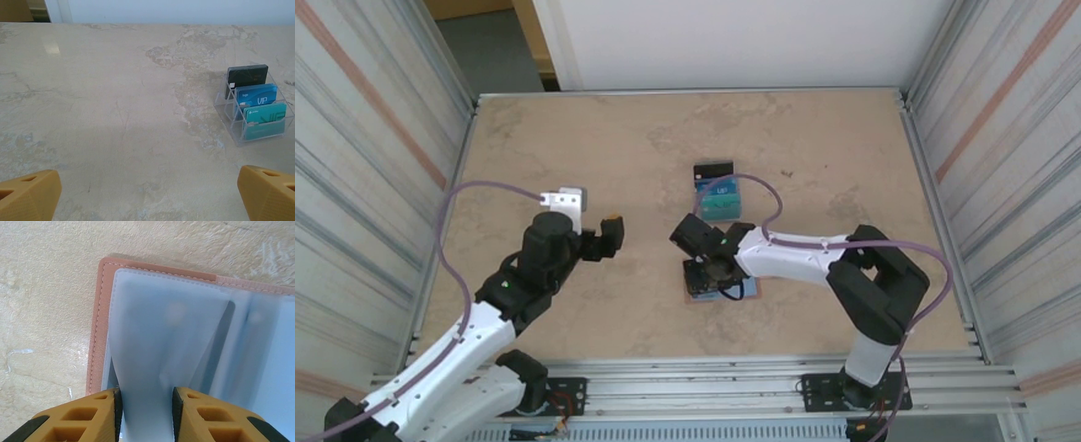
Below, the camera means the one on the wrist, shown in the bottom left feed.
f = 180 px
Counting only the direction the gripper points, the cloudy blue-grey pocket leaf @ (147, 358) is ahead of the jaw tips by 10 mm.
